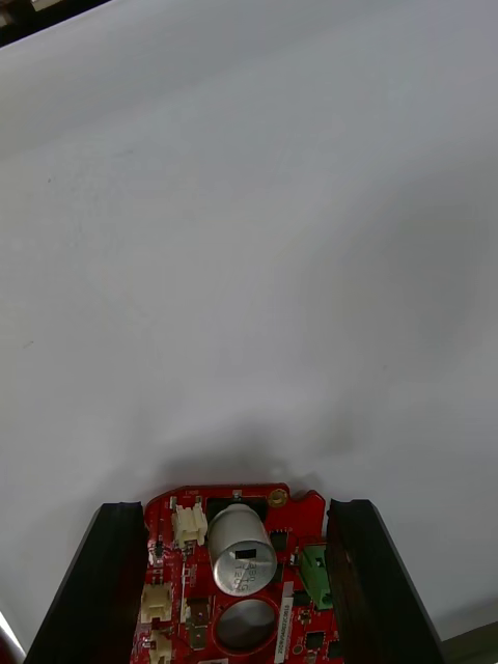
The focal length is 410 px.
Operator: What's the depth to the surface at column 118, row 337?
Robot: The surface at column 118, row 337 sits about 11.1 centimetres away.
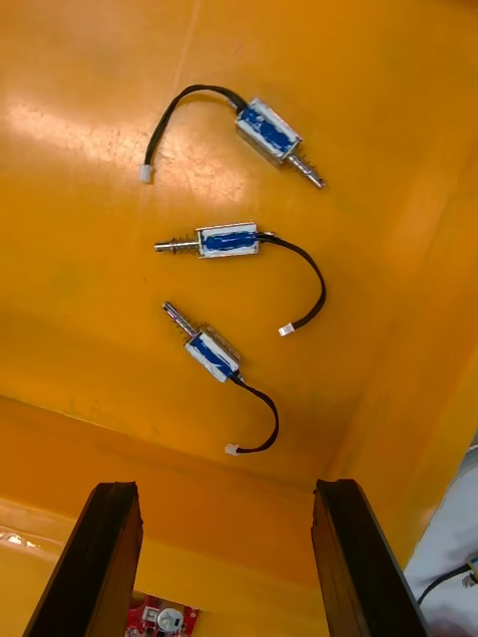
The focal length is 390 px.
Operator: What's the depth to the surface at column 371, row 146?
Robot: The surface at column 371, row 146 sits about 19.5 centimetres away.
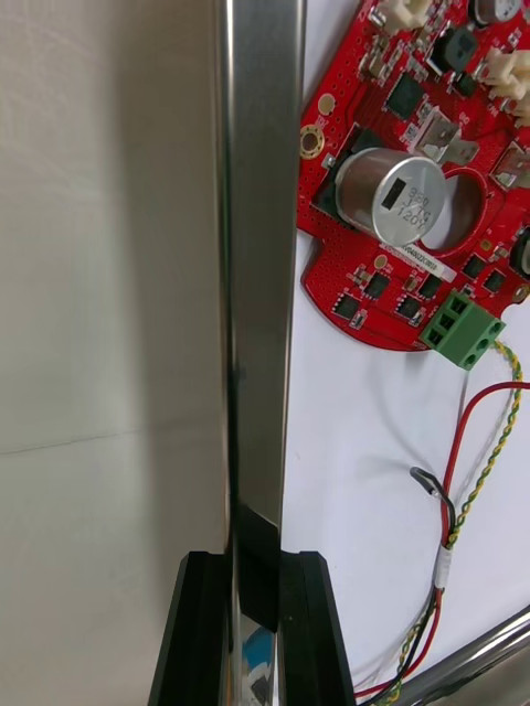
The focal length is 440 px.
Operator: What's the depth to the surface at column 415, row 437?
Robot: The surface at column 415, row 437 sits about 17.9 centimetres away.
